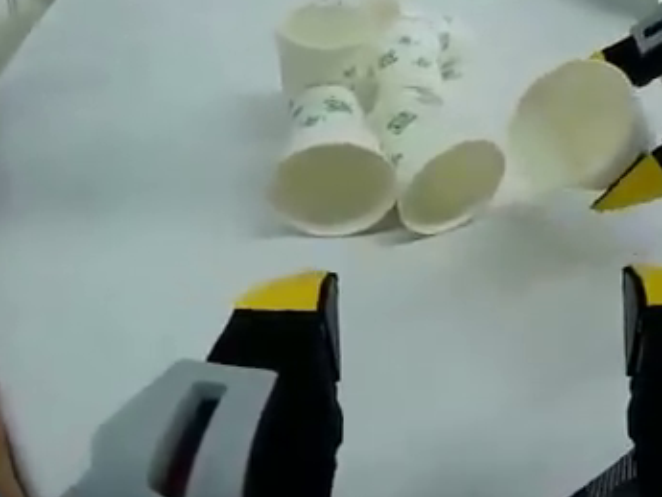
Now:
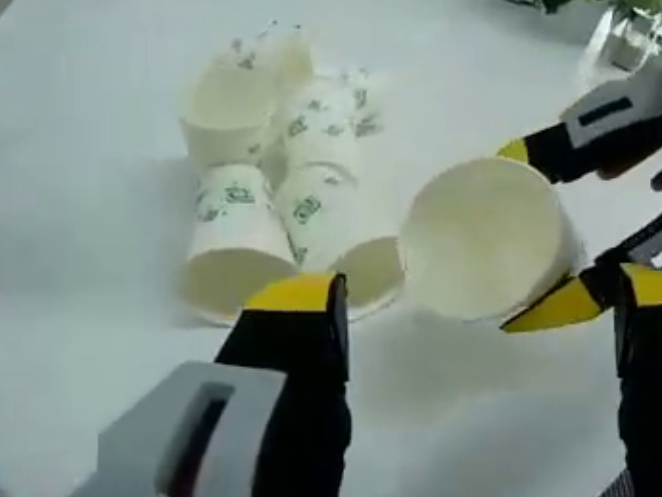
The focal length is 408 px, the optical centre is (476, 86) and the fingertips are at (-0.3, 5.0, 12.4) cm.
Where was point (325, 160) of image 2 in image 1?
[415, 85]
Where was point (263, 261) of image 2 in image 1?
[364, 158]
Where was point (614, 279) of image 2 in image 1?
out of view
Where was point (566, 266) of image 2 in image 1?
[640, 147]
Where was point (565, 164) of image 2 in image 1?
[636, 70]
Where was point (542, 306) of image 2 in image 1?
[622, 184]
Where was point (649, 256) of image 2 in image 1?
out of view
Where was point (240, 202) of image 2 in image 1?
[339, 111]
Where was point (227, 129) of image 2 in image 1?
[327, 48]
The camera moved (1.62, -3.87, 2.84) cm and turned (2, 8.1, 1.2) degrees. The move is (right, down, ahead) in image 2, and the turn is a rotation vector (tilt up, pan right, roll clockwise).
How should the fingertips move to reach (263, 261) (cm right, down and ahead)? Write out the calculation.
In image 1: (364, 158)
Lens distortion: too large to triangulate
Depth ~ 16.8 cm
Right of the camera ~ -10.5 cm
Down from the camera ~ 8.6 cm
Offset = (right, down, depth) - fingertips = (-10.5, 8.6, 16.8) - (-0.3, 5.0, 12.4) = (-10.2, 3.6, 4.4) cm
If I closed now, would that point be between the fingertips? no
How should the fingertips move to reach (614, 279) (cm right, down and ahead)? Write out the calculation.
In image 1: out of view, so can't triangulate
Depth ~ 15.1 cm
Right of the camera ~ 5.8 cm
Down from the camera ~ 8.1 cm
Offset = (right, down, depth) - fingertips = (5.8, 8.1, 15.1) - (-0.3, 5.0, 12.4) = (6.1, 3.1, 2.7) cm
If I closed now, would that point be between the fingertips? no
